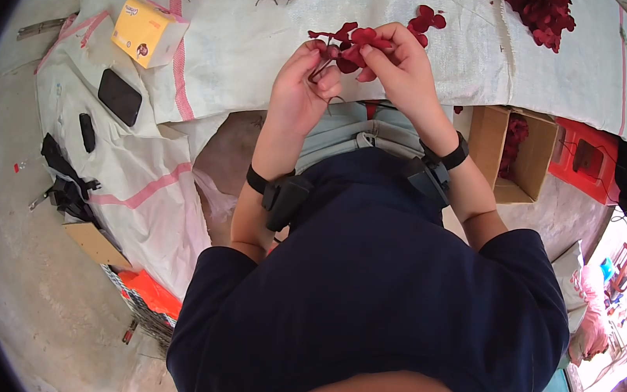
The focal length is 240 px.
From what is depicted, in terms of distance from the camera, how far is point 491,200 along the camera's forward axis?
0.875 feet

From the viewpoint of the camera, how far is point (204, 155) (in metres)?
1.11

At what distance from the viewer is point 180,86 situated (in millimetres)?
351

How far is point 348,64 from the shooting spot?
0.24m

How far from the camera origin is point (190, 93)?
0.36 meters

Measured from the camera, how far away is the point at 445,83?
29.7cm

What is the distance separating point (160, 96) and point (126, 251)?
2.062 ft

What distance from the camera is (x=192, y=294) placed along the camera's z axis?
206 millimetres

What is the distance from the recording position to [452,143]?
0.23m

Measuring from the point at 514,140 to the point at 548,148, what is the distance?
7.82 inches

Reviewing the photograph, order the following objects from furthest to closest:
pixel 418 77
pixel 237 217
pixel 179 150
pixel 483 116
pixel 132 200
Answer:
pixel 483 116, pixel 179 150, pixel 132 200, pixel 237 217, pixel 418 77

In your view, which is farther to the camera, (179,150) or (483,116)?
(483,116)

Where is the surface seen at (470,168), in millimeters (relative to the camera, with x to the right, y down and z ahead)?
(197, -33, 253)

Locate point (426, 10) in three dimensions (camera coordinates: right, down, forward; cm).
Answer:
(16.3, -27.9, 24.7)

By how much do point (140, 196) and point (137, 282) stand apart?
37.4 cm

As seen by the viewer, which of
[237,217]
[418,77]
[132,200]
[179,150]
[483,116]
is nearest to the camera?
[418,77]

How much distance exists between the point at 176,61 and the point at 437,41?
446 mm

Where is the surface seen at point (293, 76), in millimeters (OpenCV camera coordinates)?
(-21, -116, 213)

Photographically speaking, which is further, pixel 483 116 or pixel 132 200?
pixel 483 116

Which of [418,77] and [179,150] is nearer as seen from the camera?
[418,77]

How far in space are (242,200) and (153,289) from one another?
27.60 inches

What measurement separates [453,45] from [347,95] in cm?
19.5

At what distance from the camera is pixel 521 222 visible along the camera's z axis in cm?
100.6
